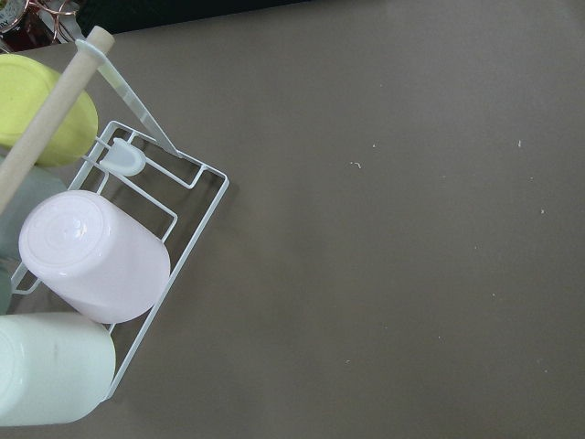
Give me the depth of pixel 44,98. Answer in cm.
26.4cm
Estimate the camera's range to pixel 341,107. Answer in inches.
17.1in
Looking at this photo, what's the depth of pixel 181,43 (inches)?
17.7in
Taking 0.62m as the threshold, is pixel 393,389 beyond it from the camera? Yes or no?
No
